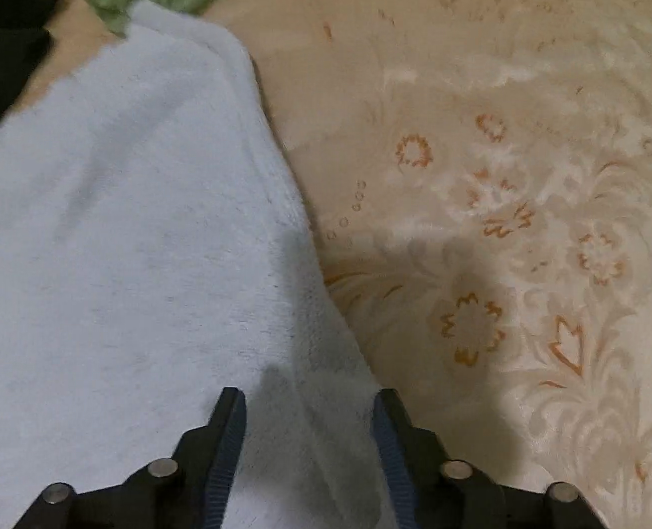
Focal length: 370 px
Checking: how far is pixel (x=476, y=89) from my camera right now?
6.5 in.

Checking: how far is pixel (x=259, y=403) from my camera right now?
5.2 in.

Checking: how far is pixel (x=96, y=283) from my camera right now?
6.0 in.

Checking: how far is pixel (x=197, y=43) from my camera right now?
7.6 in.

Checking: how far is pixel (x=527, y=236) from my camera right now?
5.6 in.

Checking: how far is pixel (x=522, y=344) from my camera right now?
5.1 in.

